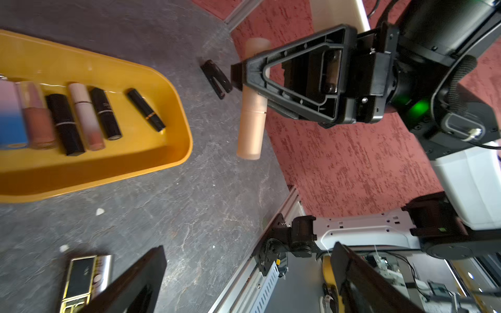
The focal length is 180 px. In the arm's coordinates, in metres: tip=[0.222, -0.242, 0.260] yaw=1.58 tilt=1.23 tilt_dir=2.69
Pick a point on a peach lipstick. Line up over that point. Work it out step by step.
Peach lipstick: at (249, 122)
Going straight down, the gripper lands at: (102, 262)
Gap right in the image: about 0.001 m
Gap up in the image: about 0.088 m
Image right, in the arm's axes = (cos(yaw), sin(yaw)) = (cos(1.58), sin(1.58)) = (-0.009, 1.000)
Image up, in the arm's axes = (-sin(yaw), cos(yaw)) = (-1.000, -0.009)
Move = gap right * image right + gap up * image up = 0.001 * (-0.009, 1.000) + 0.088 * (-1.000, -0.009) = (-0.088, 0.000) m
Goal = tip + move = (0.222, -0.242) + (-0.088, 0.000) = (0.134, -0.242) m
Length of the move = sqrt((-0.088)^2 + 0.000^2) = 0.088 m
Lined up already (within 0.02 m)? 0.088 >= 0.02, so no
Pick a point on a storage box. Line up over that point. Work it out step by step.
Storage box: at (187, 146)
Going straight down, the gripper lands at: (102, 262)
Gap right in the image: about 0.057 m
Gap up in the image: about 0.173 m
Image right, in the arm's axes = (cos(yaw), sin(yaw)) = (cos(1.58), sin(1.58)) = (-0.009, 1.000)
Image up, in the arm's axes = (-sin(yaw), cos(yaw)) = (-1.000, -0.009)
Move = gap right * image right + gap up * image up = 0.057 * (-0.009, 1.000) + 0.173 * (-1.000, -0.009) = (-0.174, 0.055) m
Goal = tip + move = (0.222, -0.242) + (-0.174, 0.055) = (0.048, -0.187) m
Length of the move = sqrt((-0.174)^2 + 0.055^2) = 0.182 m
Lined up already (within 0.02 m)? 0.182 >= 0.02, so no
